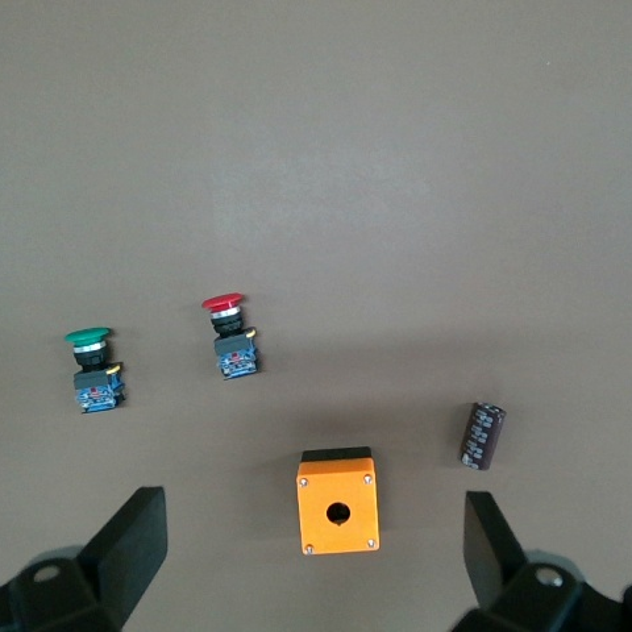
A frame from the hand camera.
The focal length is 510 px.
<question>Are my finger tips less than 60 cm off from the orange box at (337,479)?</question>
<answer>Yes</answer>
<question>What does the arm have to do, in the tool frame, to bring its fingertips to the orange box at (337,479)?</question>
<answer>Left: 0.1 cm, down: 12.4 cm, forward: 29.3 cm</answer>
